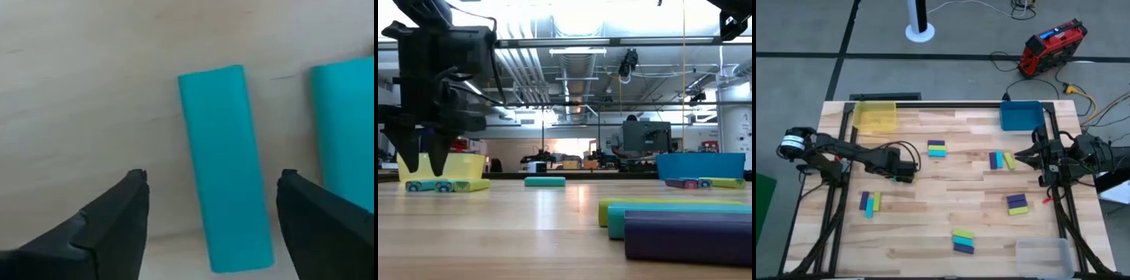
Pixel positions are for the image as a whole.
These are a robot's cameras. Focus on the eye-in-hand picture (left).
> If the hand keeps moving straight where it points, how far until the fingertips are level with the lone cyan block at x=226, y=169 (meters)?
0.013 m.
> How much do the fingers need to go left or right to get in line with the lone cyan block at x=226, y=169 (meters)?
Right: 0.005 m.
